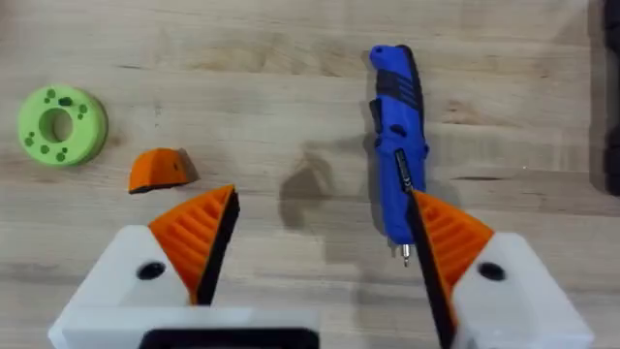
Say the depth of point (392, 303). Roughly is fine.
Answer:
Relative to the camera, point (392, 303) sits at a depth of 40 centimetres.
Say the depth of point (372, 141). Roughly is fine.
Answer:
Relative to the camera, point (372, 141) sits at a depth of 39 centimetres.
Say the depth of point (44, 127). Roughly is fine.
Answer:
Relative to the camera, point (44, 127) sits at a depth of 39 centimetres.
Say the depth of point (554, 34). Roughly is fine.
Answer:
Relative to the camera, point (554, 34) sits at a depth of 39 centimetres.
